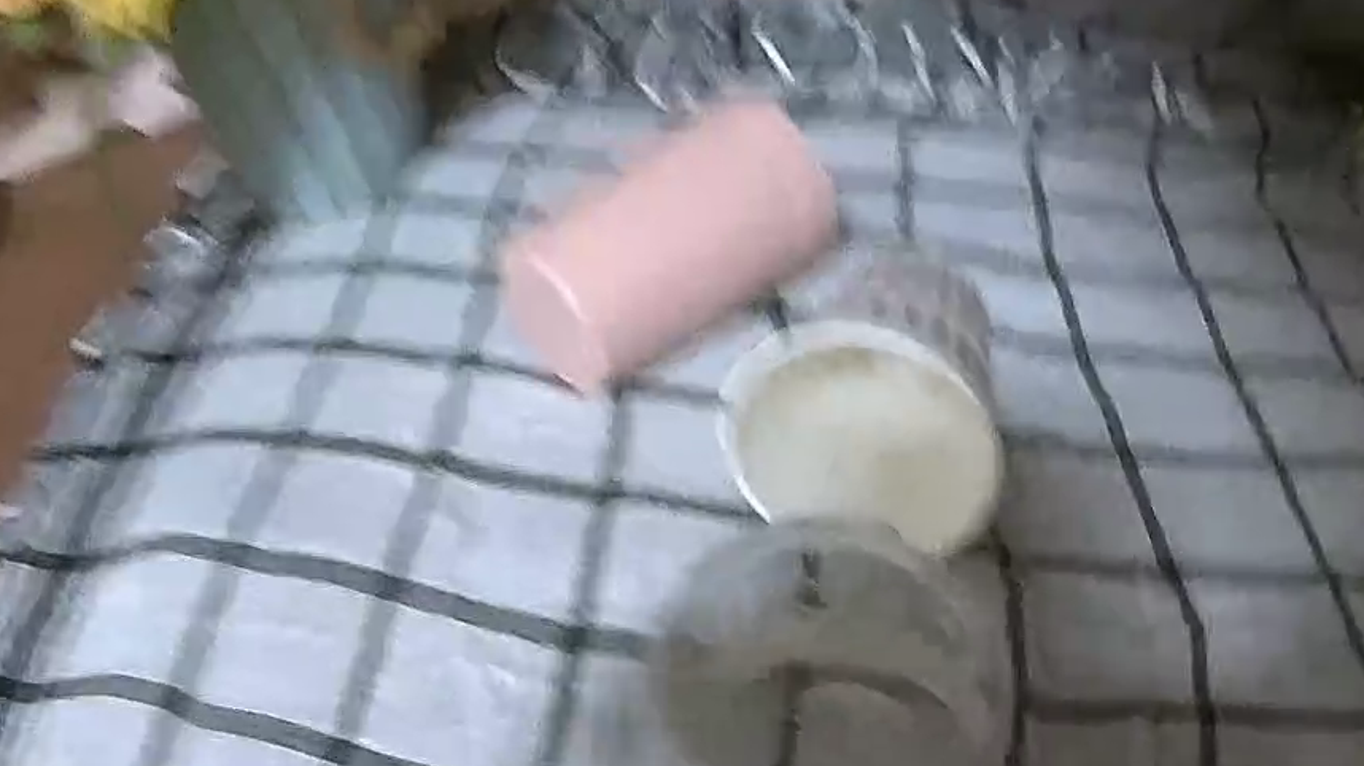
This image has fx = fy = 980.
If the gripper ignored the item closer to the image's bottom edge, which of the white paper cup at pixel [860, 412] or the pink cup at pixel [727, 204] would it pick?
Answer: The pink cup.
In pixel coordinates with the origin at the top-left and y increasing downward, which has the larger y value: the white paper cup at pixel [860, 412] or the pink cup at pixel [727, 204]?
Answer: The white paper cup.
